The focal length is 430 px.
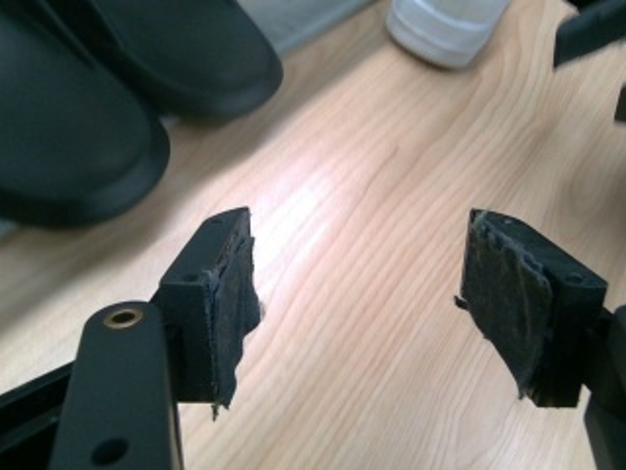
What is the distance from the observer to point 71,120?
0.20 metres

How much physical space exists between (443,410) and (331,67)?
0.796 feet

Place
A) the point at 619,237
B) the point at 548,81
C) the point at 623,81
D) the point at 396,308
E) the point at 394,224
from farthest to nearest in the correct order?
1. the point at 623,81
2. the point at 548,81
3. the point at 619,237
4. the point at 394,224
5. the point at 396,308

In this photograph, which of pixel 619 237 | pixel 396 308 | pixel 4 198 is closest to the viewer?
pixel 4 198

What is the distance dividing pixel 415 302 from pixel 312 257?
0.211 ft

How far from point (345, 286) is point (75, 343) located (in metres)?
0.13

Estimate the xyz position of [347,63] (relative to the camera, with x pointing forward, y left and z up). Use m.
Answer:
(0.323, -0.026, 0.131)

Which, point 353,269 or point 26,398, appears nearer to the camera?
point 26,398

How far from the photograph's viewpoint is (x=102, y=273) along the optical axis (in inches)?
8.13

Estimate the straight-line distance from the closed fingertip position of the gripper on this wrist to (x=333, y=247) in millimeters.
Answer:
133

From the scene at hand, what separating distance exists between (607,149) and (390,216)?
227 millimetres

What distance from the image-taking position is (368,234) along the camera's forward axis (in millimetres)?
255

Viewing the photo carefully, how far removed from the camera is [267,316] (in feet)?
0.71

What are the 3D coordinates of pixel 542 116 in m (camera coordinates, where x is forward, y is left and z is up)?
(0.353, -0.193, 0.100)

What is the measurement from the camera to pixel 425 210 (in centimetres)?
27.4

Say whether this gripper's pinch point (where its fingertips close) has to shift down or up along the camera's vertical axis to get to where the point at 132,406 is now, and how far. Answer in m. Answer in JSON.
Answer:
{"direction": "down", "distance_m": 0.020}

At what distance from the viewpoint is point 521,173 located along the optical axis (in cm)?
31.3

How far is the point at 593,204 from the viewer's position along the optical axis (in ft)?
1.04

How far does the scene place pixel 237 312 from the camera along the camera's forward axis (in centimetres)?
9.1

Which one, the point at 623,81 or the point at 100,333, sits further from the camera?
the point at 623,81

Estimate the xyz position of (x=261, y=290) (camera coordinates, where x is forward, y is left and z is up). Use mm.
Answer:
(222, 27, -29)

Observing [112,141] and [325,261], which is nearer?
[112,141]

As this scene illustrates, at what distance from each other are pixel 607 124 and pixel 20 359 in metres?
0.46

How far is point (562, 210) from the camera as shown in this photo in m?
0.31

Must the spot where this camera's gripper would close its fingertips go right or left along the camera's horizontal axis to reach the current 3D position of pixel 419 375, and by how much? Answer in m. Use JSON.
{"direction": "right", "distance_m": 0.045}

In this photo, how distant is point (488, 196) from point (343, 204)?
0.11 metres

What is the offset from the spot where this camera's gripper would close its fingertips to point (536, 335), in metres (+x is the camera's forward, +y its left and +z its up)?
(-0.035, -0.030, -0.016)
